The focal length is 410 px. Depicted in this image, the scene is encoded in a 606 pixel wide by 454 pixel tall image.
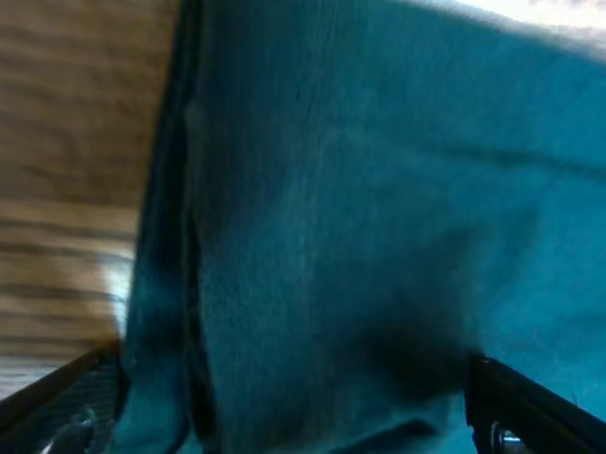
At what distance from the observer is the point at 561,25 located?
90mm

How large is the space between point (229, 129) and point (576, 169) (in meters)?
0.09

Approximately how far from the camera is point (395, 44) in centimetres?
8.4

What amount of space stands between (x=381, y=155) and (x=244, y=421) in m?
0.08

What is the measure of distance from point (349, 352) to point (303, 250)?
0.03 meters

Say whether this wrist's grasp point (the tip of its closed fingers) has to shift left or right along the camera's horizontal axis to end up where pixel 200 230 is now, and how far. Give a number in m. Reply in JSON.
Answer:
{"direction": "left", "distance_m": 0.020}

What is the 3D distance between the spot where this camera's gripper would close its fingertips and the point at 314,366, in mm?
15

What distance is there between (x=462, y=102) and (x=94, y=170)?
7.9 cm

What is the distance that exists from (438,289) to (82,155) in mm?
89

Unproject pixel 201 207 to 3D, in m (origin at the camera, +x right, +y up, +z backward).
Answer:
(-0.022, 0.004, -0.087)

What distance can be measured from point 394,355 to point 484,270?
33 millimetres

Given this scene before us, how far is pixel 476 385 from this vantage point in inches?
3.63

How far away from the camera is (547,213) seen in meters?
0.11

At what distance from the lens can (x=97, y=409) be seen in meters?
0.09

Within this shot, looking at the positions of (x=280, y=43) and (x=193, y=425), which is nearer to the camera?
(x=280, y=43)

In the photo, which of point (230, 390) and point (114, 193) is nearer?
point (114, 193)

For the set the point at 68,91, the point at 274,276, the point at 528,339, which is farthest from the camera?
the point at 528,339

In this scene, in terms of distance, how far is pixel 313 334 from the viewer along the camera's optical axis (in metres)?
0.10

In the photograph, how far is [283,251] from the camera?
0.10m

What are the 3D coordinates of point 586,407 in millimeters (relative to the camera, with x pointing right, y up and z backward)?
(96, -62, -139)

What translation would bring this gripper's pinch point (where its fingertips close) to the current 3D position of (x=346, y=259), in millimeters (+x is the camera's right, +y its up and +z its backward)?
(13, 26, -4)

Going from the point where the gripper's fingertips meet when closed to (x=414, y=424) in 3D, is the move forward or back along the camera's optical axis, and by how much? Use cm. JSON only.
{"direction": "forward", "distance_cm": 2.8}

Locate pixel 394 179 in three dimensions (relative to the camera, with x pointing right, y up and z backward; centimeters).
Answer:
(2.1, 1.1, -9.4)

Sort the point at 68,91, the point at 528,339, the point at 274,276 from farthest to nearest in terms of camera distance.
1. the point at 528,339
2. the point at 274,276
3. the point at 68,91

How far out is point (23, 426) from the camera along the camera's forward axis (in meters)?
0.06

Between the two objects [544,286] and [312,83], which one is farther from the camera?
[544,286]

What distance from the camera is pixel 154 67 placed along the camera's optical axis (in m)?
0.07
